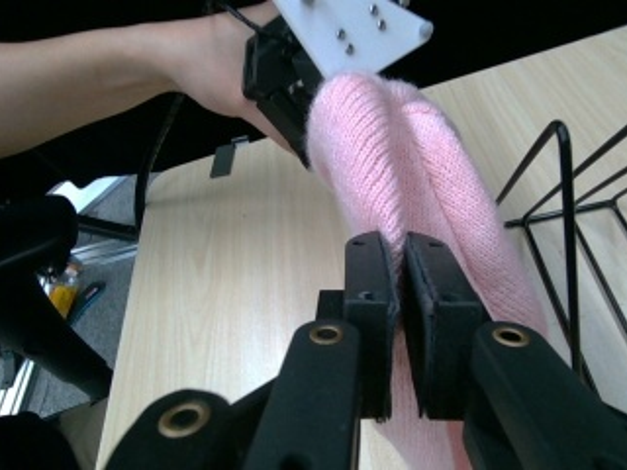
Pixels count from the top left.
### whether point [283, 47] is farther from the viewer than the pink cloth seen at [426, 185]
yes

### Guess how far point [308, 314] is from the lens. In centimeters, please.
31.3 cm

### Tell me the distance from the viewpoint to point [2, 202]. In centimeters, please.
124.7 cm

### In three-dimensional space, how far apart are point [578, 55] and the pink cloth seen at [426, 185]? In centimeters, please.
36.6 cm

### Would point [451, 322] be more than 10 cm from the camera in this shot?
no

